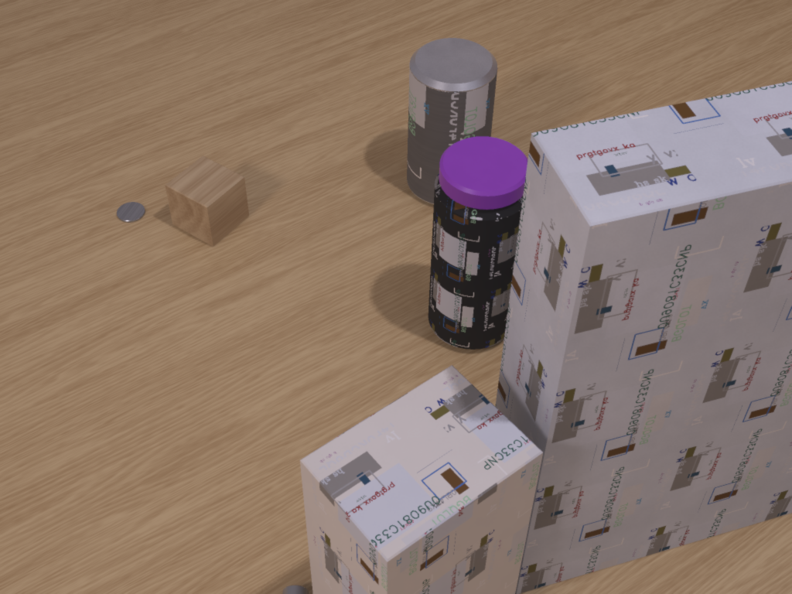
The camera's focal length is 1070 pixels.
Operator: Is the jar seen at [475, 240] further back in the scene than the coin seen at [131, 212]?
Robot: No
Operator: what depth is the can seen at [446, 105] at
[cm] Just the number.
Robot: 79.4
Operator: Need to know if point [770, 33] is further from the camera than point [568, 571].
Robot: Yes
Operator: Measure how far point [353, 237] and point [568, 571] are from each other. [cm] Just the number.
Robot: 32.6
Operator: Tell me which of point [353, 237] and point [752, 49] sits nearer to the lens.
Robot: point [353, 237]
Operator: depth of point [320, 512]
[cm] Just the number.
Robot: 51.4
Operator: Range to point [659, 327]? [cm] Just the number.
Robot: 48.4
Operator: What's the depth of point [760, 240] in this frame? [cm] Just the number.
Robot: 46.0
